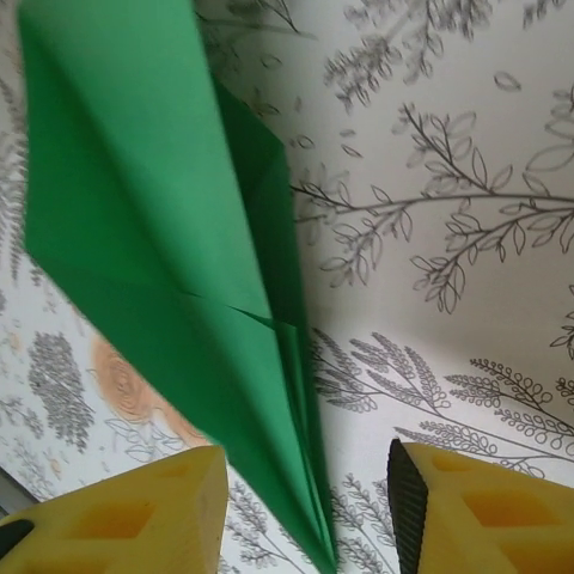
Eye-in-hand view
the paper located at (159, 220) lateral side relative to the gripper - Left
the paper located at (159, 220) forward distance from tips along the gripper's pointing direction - 54 millimetres
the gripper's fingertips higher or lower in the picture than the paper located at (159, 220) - Lower
